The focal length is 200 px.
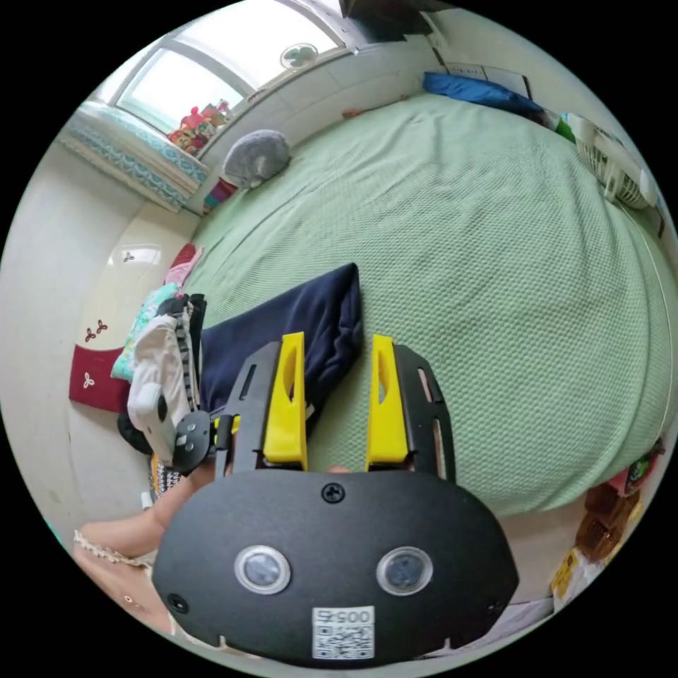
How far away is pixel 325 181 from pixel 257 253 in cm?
28.6

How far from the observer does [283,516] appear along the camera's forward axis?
39mm

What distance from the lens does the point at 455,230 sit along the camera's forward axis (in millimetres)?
217

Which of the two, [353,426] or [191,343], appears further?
[191,343]

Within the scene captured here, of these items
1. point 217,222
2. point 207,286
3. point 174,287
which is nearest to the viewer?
point 207,286

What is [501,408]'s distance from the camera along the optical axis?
0.155 meters

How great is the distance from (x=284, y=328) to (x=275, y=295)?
0.098 metres

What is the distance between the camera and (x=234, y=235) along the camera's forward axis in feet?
2.190

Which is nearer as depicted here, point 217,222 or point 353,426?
point 353,426

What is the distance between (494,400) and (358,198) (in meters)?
0.411

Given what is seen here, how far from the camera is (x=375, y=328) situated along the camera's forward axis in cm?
24.3

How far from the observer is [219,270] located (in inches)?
24.19

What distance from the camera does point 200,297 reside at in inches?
22.27

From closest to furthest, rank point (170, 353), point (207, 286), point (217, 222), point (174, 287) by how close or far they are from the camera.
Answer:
point (170, 353) → point (207, 286) → point (174, 287) → point (217, 222)

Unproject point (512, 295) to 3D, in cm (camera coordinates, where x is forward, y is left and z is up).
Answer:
(16.9, -19.4, 5.6)

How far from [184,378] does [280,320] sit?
368 millimetres

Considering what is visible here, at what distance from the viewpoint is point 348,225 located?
0.322 metres

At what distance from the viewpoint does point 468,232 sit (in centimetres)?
20.7

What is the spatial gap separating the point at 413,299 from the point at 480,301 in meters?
0.080

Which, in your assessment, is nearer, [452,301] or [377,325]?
[452,301]

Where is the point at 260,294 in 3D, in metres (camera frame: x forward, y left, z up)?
(0.410, 0.179, 0.111)

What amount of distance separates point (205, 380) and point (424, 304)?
0.500 m

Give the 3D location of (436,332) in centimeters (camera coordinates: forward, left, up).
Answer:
(20.5, -10.7, 1.4)
